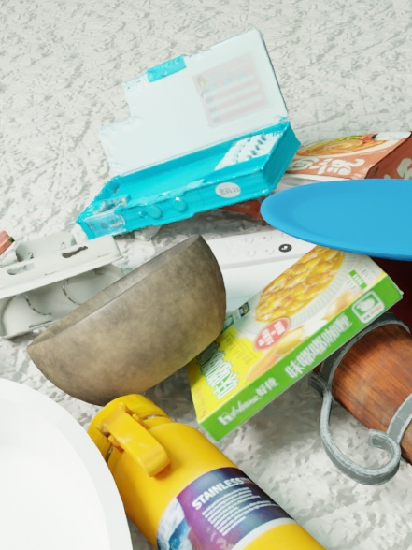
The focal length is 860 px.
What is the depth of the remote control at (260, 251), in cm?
82.9
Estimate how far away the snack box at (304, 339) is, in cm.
65.1
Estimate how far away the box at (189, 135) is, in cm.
84.6
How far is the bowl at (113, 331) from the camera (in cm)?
67.1
